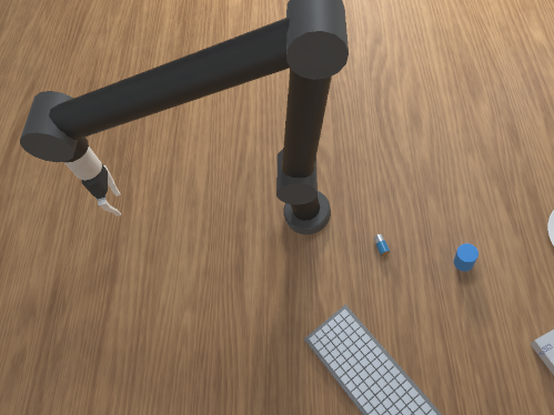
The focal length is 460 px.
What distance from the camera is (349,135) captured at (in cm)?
135.0

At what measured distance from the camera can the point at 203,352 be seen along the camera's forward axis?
1122 mm

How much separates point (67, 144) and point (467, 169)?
3.184ft

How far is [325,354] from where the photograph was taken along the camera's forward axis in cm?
104.4

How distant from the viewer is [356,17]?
158.8cm

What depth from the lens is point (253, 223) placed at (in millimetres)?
1270

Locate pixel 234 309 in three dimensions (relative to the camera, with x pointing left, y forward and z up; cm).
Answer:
(10.6, 116.0, -25.6)

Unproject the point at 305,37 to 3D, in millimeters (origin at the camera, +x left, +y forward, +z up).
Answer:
(-42, 670, 247)

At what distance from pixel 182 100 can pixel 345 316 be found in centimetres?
61.1

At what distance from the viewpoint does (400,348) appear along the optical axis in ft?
3.386

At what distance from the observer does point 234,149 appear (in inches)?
55.50

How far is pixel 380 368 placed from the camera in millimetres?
1004
